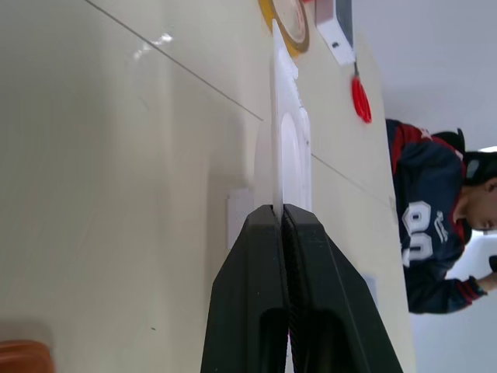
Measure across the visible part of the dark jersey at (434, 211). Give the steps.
Real span: about 56.5 cm
Opposite edges: (424, 130), (448, 311)
Span in the image = sqrt((448 - 424)^2 + (311 - 130)^2) = 183 px
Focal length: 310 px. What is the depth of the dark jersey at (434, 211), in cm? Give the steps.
Depth = focal length * real span / span in the image = 310 * 56.5 / 183 = 95.7 cm
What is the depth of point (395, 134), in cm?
87.8
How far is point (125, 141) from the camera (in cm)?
15.7
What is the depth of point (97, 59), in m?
0.151
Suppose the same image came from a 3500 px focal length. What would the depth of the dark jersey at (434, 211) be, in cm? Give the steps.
Depth = focal length * real span / span in the image = 3500 * 56.5 / 183 = 1080.6 cm
